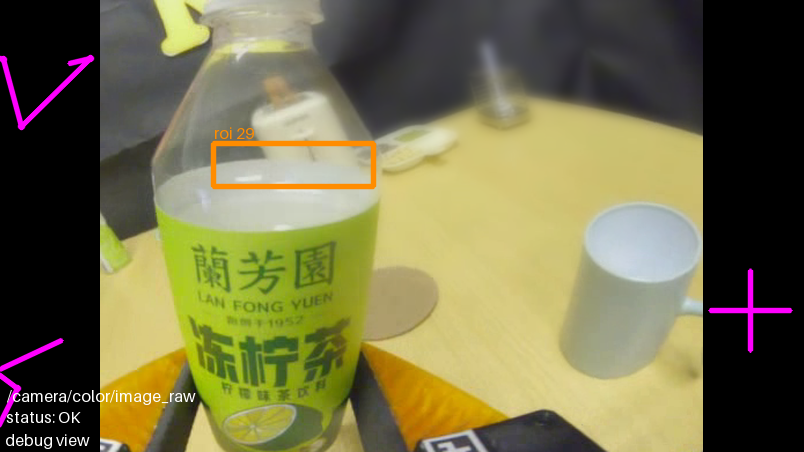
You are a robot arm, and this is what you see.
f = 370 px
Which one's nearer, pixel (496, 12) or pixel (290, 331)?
Pixel (290, 331).
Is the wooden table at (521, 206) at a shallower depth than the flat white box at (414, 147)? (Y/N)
Y.
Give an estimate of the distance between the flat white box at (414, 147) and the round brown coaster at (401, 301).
About 38.5 cm.
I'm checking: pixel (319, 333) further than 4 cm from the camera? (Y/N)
Y.
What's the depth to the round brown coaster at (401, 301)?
About 32.2 cm.
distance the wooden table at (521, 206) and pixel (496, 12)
About 69.1 cm.
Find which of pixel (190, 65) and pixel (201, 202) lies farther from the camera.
Pixel (190, 65).
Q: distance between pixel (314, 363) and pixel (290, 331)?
About 1.6 cm.
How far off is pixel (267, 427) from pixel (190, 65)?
About 77.6 cm.
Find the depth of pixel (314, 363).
About 9.5 cm.
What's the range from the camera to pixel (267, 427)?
About 10.0 cm.
